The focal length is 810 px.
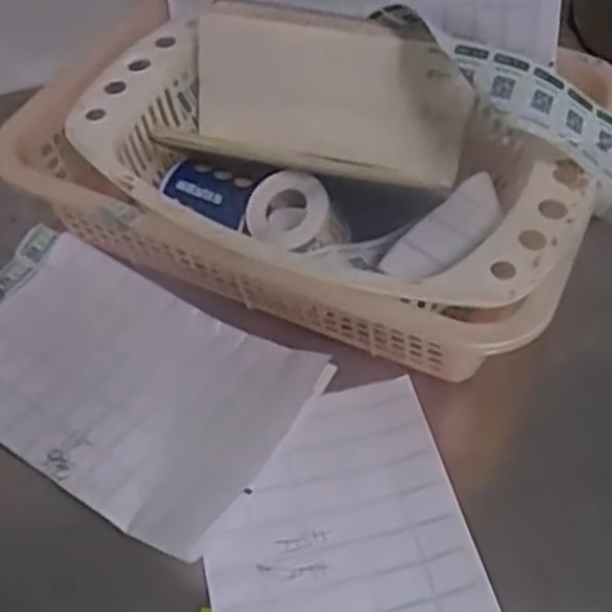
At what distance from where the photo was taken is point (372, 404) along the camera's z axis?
0.482 meters

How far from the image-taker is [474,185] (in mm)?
481

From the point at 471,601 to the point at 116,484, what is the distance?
19.8cm

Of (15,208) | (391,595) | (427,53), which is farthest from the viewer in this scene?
(15,208)

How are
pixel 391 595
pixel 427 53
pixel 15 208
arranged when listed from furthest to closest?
pixel 15 208, pixel 427 53, pixel 391 595

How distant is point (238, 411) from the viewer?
0.463 meters

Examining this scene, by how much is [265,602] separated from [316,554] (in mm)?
36

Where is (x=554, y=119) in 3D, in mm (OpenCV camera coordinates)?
(133, -100, 437)

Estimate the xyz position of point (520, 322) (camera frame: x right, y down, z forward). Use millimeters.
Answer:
(108, 8, 412)

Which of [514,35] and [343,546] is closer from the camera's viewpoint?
[343,546]

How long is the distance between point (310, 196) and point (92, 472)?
0.201 meters

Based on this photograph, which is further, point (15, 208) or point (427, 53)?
point (15, 208)

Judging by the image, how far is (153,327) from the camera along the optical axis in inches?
20.19

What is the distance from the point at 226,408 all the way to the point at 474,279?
0.158 metres

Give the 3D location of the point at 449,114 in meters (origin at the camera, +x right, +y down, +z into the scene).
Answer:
(0.091, -0.122, 0.518)

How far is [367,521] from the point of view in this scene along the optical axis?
0.438m

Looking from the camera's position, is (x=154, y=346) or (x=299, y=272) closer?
(x=299, y=272)

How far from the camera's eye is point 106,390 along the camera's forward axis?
48.6 cm

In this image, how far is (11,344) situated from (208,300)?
4.96 inches

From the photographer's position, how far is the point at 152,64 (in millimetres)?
523

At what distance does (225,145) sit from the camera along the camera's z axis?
1.596 ft

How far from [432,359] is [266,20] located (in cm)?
23.6

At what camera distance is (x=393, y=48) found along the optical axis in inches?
19.53
